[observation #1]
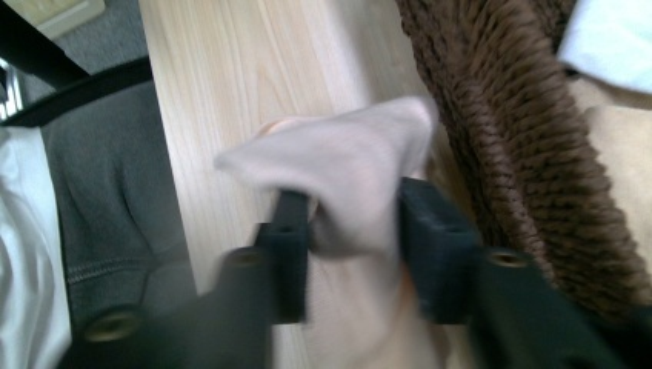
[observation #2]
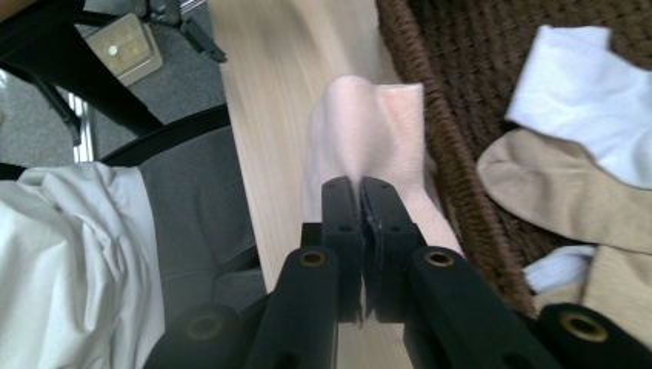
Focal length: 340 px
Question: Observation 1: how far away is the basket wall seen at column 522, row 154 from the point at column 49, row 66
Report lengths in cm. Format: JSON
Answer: {"result_cm": 56.4}

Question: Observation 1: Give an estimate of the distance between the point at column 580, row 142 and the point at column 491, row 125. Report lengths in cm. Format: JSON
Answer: {"result_cm": 4.8}

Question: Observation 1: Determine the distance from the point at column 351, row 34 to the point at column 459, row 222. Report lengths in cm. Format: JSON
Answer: {"result_cm": 15.5}

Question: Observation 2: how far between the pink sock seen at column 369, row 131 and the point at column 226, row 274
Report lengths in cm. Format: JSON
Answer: {"result_cm": 34.6}

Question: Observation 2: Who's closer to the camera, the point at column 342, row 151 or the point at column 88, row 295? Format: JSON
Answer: {"result": "point at column 342, row 151"}

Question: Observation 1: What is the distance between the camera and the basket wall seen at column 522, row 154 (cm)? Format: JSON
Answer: {"result_cm": 8.8}

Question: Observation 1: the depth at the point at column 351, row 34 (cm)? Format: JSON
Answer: {"result_cm": 20.0}

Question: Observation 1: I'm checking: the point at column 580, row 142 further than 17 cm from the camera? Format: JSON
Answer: {"result": false}

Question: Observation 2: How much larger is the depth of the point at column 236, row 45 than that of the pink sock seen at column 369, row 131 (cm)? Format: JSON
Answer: {"result_cm": 22.5}

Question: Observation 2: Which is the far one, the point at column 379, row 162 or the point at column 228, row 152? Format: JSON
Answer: {"result": "point at column 228, row 152"}

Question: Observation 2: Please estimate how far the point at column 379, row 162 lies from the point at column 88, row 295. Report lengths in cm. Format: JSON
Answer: {"result_cm": 32.8}

